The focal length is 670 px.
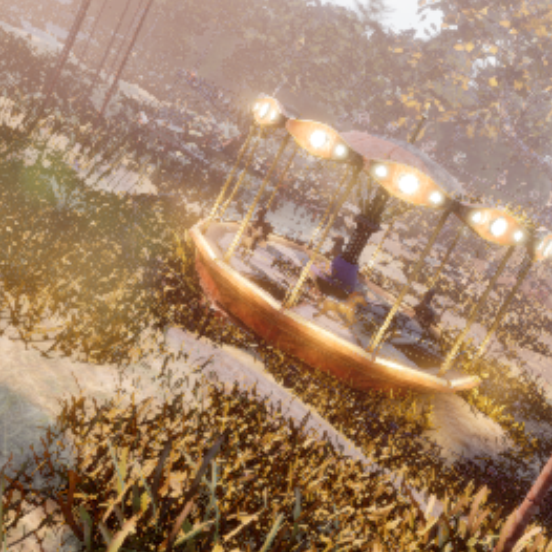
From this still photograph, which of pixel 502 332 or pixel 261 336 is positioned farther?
pixel 502 332

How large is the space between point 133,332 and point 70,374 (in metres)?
2.10

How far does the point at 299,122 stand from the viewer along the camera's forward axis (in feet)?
46.4

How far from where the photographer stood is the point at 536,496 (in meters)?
8.65

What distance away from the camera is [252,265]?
1673 centimetres

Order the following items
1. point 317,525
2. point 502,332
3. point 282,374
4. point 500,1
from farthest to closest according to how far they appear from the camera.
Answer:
point 500,1, point 502,332, point 282,374, point 317,525

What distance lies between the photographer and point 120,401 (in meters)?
8.20

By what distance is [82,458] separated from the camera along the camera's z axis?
256 inches

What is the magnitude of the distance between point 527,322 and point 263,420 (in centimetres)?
3108

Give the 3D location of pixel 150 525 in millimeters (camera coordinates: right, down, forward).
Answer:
(-1145, 2148, 6210)

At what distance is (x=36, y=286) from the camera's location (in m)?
9.82

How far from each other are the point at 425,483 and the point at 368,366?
8.28ft

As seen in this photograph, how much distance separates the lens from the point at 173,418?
27.1ft

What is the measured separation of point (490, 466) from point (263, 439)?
7256 mm

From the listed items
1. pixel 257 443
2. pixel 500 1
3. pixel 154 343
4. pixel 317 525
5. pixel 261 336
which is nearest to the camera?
pixel 317 525

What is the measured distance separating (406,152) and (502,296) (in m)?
30.8

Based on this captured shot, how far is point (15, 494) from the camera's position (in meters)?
5.99

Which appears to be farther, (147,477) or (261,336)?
(261,336)

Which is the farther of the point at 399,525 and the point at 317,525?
the point at 399,525

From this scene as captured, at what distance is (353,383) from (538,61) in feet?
150

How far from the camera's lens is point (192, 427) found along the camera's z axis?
7.85 meters

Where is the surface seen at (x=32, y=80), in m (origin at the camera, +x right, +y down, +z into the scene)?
(-12.51, -10.02, 32.22)

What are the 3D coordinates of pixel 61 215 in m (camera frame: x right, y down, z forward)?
(-5.69, -1.65, 17.19)
